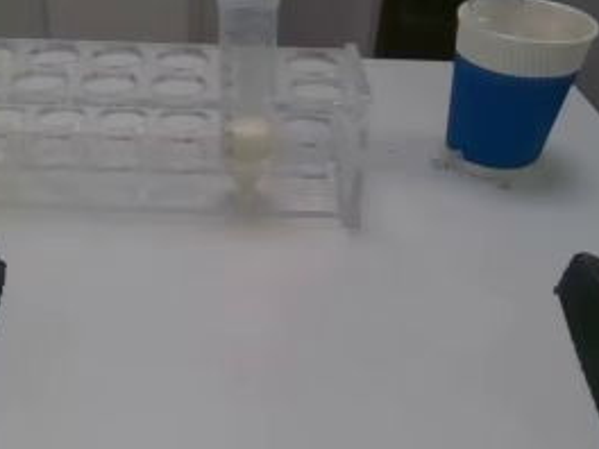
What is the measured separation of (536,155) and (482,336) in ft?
0.545

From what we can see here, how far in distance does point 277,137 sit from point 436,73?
246 mm

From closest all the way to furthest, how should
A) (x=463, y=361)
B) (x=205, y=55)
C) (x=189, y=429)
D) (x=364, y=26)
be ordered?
(x=189, y=429) → (x=463, y=361) → (x=205, y=55) → (x=364, y=26)

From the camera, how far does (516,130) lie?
0.455 m

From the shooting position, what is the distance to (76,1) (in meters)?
1.279

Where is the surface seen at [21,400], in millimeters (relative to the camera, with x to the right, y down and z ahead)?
(-116, 73, 292)

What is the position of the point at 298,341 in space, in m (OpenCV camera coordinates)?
(-0.001, 0.054, 0.337)

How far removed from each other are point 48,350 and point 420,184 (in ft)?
0.814

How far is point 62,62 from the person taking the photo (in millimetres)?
414

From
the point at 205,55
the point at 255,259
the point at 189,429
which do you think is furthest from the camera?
the point at 205,55

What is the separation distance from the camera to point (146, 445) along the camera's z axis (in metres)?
0.280

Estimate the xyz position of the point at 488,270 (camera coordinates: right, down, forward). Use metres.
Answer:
(0.097, 0.025, 0.395)

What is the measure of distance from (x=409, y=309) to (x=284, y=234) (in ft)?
0.272

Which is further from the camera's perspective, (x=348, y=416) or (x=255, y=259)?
(x=255, y=259)

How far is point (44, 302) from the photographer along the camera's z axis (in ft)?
1.123

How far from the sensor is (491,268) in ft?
1.303

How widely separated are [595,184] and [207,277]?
0.257 meters

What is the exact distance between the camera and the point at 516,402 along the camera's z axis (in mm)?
319

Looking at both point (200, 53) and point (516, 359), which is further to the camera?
point (200, 53)

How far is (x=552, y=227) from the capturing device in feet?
1.421

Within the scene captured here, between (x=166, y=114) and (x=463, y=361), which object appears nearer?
(x=463, y=361)

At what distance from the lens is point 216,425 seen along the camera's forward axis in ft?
0.955

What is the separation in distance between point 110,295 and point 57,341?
0.038 m
